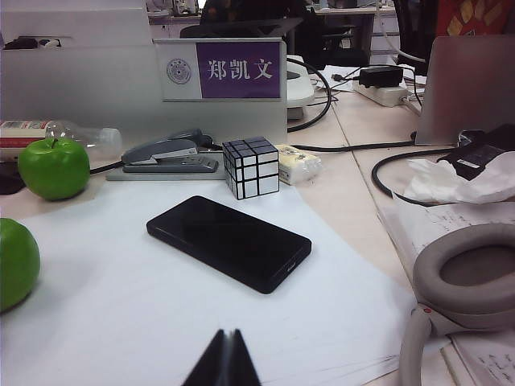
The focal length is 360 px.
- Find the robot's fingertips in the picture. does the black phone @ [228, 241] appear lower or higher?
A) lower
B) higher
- B
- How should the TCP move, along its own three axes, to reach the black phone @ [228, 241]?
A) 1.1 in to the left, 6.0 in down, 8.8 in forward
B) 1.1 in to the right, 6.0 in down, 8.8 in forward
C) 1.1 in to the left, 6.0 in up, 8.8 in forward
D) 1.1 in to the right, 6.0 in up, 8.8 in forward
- A
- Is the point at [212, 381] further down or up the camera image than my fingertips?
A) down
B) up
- A
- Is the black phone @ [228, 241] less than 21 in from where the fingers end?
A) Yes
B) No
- A
